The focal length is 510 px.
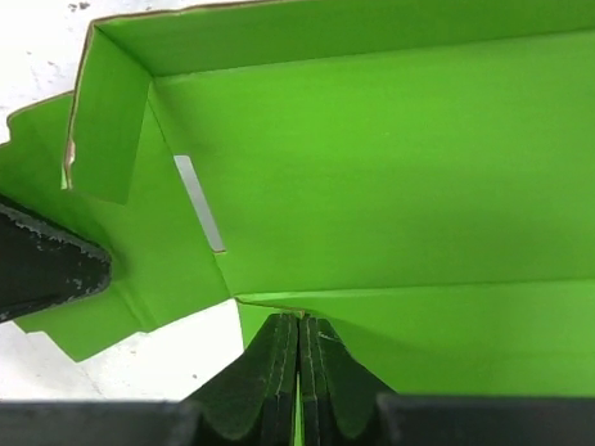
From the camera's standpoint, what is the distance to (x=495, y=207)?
127mm

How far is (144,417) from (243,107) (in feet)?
0.280

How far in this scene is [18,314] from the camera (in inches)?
4.56

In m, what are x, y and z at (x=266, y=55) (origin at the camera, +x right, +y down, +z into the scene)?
(-0.006, -0.032, 0.099)

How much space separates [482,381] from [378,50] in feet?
0.337

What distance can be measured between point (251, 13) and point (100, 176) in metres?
0.039

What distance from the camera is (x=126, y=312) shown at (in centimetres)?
14.7

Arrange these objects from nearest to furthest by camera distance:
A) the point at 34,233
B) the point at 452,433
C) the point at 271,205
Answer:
the point at 452,433 → the point at 34,233 → the point at 271,205

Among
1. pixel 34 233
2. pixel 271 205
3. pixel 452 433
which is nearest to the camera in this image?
pixel 452 433

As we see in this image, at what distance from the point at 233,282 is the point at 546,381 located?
0.320ft

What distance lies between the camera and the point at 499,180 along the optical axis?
122 millimetres

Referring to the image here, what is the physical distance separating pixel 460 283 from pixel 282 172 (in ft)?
0.209

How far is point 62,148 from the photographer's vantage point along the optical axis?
10.7 cm

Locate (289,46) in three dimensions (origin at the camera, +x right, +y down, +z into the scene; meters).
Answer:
(-0.001, -0.033, 0.096)

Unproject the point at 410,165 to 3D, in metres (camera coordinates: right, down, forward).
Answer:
(0.027, -0.014, 0.120)

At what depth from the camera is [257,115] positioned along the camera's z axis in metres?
0.111

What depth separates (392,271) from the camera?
14.4 centimetres

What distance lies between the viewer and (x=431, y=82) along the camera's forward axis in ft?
0.346

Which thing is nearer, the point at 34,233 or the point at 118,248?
the point at 34,233

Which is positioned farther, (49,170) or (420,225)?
(420,225)

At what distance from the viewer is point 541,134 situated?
11.3 centimetres

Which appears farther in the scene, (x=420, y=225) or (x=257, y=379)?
(x=420, y=225)

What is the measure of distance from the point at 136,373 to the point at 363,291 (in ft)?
0.282
